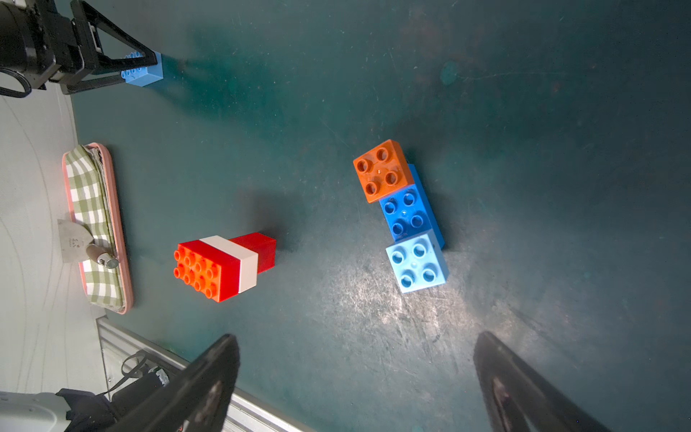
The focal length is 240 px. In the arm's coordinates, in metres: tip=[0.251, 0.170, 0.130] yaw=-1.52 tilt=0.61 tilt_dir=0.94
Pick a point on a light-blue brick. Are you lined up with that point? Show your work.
Light-blue brick: at (416, 261)
Where the gripper would land if lowered straight down: (405, 283)
Error right in the picture ≈ 0.007 m
Error up in the picture ≈ 0.015 m
Picture right, in the arm's axes = (cos(yaw), sin(yaw)) = (cos(-1.52), sin(-1.52)) = (0.051, -0.999)
Picture up, in the arm's axes = (-sin(yaw), cos(yaw)) = (0.999, 0.051)
Move = error right · picture right + error up · picture up = 0.007 · (0.051, -0.999) + 0.015 · (0.999, 0.051) = (0.015, -0.006) m
Goal = tip + move = (0.251, 0.170) + (0.015, -0.006) = (0.266, 0.164) m
Distance to move = √(0.015² + (-0.006)²) = 0.016 m
Lined up (within 0.02 m)? 0.016 < 0.02, so yes
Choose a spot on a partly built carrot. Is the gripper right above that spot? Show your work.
Partly built carrot: at (225, 261)
Where the gripper would land if lowered straight down: (405, 283)
Error right in the picture ≈ -0.150 m
Error up in the picture ≈ 0.000 m
Picture right, in the arm's axes = (cos(yaw), sin(yaw)) = (cos(-1.52), sin(-1.52)) = (0.051, -0.999)
Picture up, in the arm's axes = (-sin(yaw), cos(yaw)) = (0.999, 0.051)
Move = error right · picture right + error up · picture up = -0.150 · (0.051, -0.999) + 0.000 · (0.999, 0.051) = (-0.008, 0.150) m
Goal = tip + move = (0.251, 0.170) + (-0.008, 0.150) = (0.243, 0.320) m
Distance to move = √((-0.008)² + 0.150²) = 0.150 m
Lined up (within 0.02 m)? 0.150 ≥ 0.02, so no
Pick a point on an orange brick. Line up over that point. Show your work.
Orange brick: at (380, 170)
Where the gripper would land if lowered straight down: (405, 283)
Error right in the picture ≈ -0.020 m
Error up in the picture ≈ 0.072 m
Picture right, in the arm's axes = (cos(yaw), sin(yaw)) = (cos(-1.52), sin(-1.52)) = (0.051, -0.999)
Picture up, in the arm's axes = (-sin(yaw), cos(yaw)) = (0.999, 0.051)
Move = error right · picture right + error up · picture up = -0.020 · (0.051, -0.999) + 0.072 · (0.999, 0.051) = (0.071, 0.024) m
Goal = tip + move = (0.251, 0.170) + (0.071, 0.024) = (0.322, 0.194) m
Distance to move = √(0.071² + 0.024²) = 0.075 m
Lined up before the move (within 0.02 m)? 0.075 ≥ 0.02, so no
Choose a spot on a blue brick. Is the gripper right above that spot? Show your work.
Blue brick: at (407, 213)
Where the gripper would land if lowered straight down: (405, 283)
Error right in the picture ≈ -0.005 m
Error up in the picture ≈ 0.042 m
Picture right, in the arm's axes = (cos(yaw), sin(yaw)) = (cos(-1.52), sin(-1.52)) = (0.051, -0.999)
Picture up, in the arm's axes = (-sin(yaw), cos(yaw)) = (0.999, 0.051)
Move = error right · picture right + error up · picture up = -0.005 · (0.051, -0.999) + 0.042 · (0.999, 0.051) = (0.042, 0.007) m
Goal = tip + move = (0.251, 0.170) + (0.042, 0.007) = (0.293, 0.177) m
Distance to move = √(0.042² + 0.007²) = 0.043 m
Lined up (within 0.02 m)? 0.043 ≥ 0.02, so no
